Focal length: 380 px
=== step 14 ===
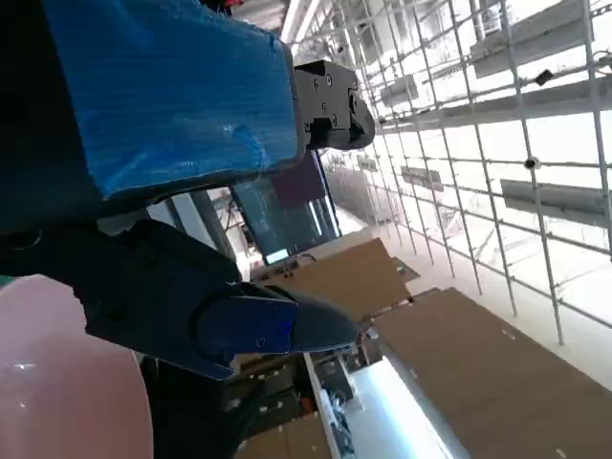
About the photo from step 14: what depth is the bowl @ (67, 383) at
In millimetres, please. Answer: 266mm
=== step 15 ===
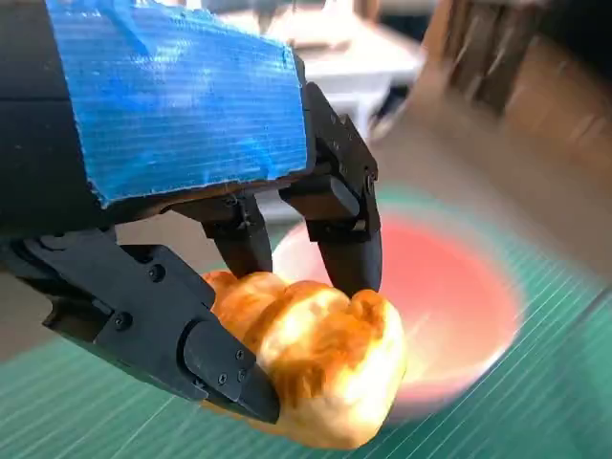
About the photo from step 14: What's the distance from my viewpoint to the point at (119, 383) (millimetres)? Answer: 298mm
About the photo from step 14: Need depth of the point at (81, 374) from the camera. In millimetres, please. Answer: 275mm
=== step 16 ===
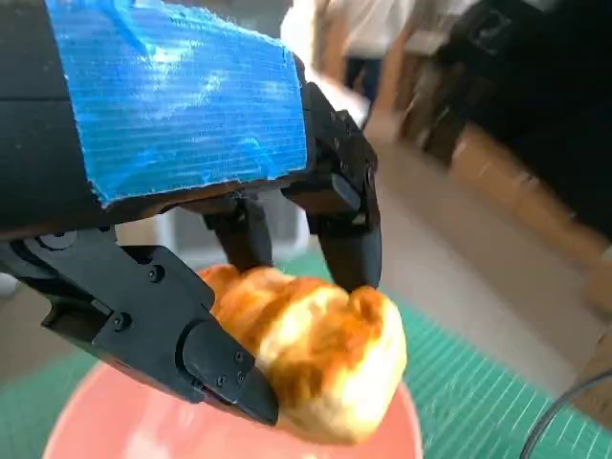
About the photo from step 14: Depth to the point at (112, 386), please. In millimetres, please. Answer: 293mm
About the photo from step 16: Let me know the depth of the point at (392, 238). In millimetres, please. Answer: 1782mm
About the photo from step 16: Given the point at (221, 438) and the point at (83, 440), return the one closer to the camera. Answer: the point at (83, 440)
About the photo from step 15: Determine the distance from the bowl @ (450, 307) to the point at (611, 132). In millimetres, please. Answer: 1803mm
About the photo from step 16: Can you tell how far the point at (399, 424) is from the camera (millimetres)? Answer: 216mm
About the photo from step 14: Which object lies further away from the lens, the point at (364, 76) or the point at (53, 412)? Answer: the point at (364, 76)
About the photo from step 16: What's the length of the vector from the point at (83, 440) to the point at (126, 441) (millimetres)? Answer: 30mm
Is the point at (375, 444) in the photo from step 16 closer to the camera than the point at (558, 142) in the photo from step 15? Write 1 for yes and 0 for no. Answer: 1
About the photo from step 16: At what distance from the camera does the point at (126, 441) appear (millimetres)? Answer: 218mm
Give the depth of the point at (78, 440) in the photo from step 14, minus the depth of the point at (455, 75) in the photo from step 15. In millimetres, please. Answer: -2257mm
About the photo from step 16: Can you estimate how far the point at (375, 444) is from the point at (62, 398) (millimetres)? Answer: 282mm
